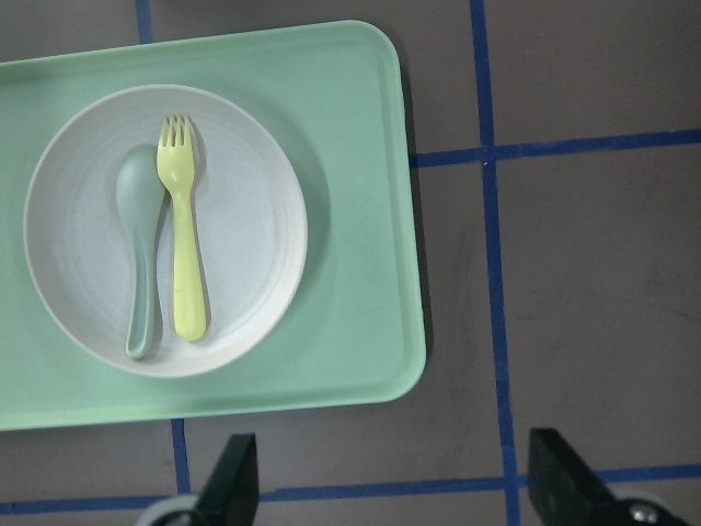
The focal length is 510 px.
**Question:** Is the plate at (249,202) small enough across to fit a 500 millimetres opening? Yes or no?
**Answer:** yes

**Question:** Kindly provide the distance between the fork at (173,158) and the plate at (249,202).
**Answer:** They're about 60 millimetres apart.

